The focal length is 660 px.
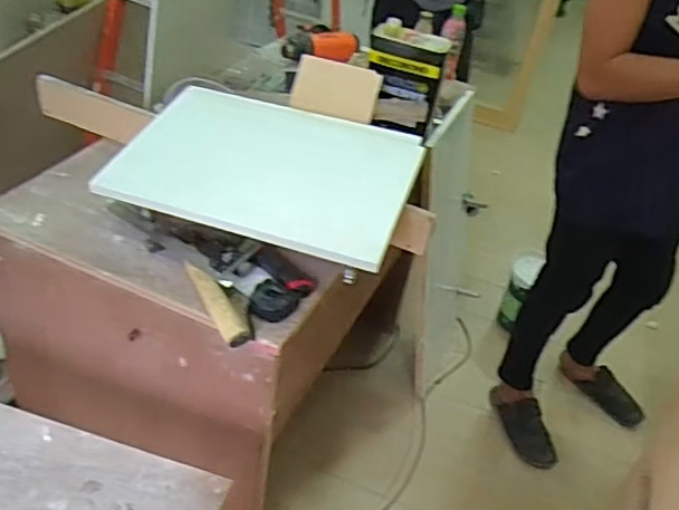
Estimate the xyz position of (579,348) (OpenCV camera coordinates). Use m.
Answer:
(0.705, 0.276, 1.934)

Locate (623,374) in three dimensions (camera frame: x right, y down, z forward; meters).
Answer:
(0.920, 0.387, 2.124)

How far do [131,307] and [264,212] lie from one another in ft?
0.887

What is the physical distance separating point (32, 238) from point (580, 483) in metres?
1.527

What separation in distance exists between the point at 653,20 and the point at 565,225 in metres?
0.496

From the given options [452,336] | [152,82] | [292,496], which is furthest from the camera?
[452,336]

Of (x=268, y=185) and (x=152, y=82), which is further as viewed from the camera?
(x=152, y=82)

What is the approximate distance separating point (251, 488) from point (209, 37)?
3.371ft

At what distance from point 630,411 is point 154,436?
1.333 meters

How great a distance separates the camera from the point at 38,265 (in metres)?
1.132

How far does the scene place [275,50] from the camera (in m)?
1.772

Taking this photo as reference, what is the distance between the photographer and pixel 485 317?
87.19 inches

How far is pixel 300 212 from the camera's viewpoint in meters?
1.106

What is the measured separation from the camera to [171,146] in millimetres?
1207

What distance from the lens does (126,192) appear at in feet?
3.658

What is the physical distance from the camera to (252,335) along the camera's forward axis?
100.5cm

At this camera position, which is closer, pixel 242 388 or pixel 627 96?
pixel 242 388

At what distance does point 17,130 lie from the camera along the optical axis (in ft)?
6.307

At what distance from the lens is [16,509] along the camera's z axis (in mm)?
869

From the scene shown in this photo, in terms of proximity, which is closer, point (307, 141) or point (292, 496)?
point (307, 141)

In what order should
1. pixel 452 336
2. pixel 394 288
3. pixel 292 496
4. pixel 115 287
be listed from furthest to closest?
pixel 452 336
pixel 394 288
pixel 292 496
pixel 115 287

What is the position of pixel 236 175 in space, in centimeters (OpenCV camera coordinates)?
(-18.0, -13.8, 115.5)

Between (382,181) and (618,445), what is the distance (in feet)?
3.964
